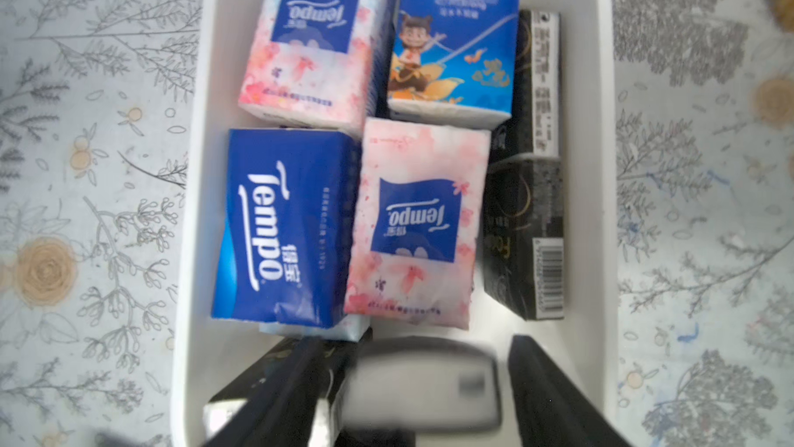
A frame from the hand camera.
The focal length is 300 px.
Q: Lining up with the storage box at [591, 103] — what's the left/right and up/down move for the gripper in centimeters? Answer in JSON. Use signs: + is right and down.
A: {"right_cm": 6.9, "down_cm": -6.2}
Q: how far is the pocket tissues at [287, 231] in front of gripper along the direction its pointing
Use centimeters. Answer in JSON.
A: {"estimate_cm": 3.1}
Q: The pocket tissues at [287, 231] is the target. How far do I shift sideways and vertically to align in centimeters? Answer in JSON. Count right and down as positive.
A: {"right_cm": -5.1, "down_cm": -2.2}
